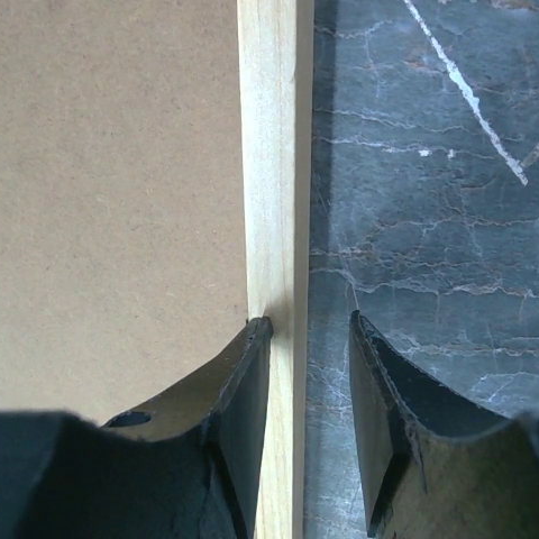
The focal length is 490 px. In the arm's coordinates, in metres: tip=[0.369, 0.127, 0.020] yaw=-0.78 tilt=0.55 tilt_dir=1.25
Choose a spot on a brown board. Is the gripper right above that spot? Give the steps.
Brown board: pixel (44, 289)
Where the gripper would land: (320, 306)
Error right in the picture ≈ -0.110 m
Error up in the picture ≈ -0.006 m (measured parallel to the ground, though from here the point appears above the landing spot)
Picture right, in the arm's axes = (cos(yaw), sin(yaw)) = (cos(-0.78), sin(-0.78)) = (0.711, -0.703)
Picture up, in the arm's axes = (-sin(yaw), cos(yaw)) = (0.703, 0.711)
Move = error right * picture right + error up * picture up = -0.110 * (0.711, -0.703) + (-0.006) * (0.703, 0.711) = (-0.082, 0.073) m
Target = tip + move = (0.369, 0.127) + (-0.082, 0.073) = (0.287, 0.200) m
Distance to move = sqrt((-0.082)^2 + 0.073^2) = 0.110 m
Lined up (within 0.02 m)? 0.110 >= 0.02, so no
